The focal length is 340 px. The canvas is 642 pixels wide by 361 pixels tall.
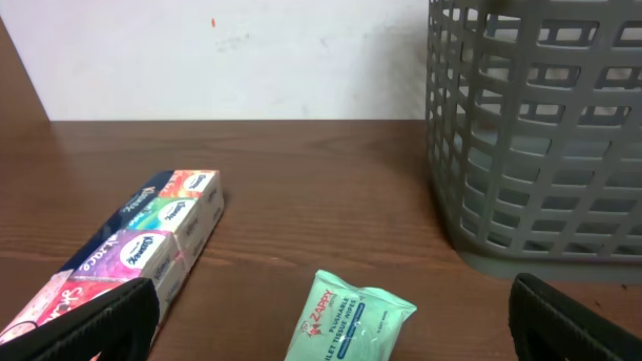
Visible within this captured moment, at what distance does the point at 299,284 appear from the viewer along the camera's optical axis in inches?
12.09

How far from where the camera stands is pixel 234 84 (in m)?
0.598

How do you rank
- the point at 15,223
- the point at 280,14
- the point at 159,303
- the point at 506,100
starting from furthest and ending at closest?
1. the point at 280,14
2. the point at 15,223
3. the point at 506,100
4. the point at 159,303

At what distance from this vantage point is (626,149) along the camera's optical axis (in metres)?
0.214

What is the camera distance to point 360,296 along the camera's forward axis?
10.48 inches

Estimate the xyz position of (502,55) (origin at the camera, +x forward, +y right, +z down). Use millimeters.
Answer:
(201, 108, -74)

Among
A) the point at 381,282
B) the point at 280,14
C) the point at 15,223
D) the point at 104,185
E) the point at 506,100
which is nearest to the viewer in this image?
the point at 506,100

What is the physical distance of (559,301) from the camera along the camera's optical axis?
73mm

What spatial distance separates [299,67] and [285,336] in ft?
1.440

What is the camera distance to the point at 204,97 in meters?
0.614

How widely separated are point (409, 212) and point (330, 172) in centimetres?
12.6

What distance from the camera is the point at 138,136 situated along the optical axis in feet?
1.902

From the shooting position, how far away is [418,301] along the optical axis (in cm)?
28.9

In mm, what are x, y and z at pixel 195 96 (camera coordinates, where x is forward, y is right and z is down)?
(614, -227, -153)

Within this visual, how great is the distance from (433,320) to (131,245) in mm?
250

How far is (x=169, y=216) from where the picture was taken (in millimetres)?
305

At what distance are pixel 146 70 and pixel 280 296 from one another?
50.0 centimetres

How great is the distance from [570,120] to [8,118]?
2.635ft

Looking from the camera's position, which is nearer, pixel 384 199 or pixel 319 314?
pixel 319 314

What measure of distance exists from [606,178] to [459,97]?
0.360 ft

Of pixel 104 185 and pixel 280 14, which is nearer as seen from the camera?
pixel 104 185

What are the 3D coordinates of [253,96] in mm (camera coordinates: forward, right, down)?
(606, -120, -151)

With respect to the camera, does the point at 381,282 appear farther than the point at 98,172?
No
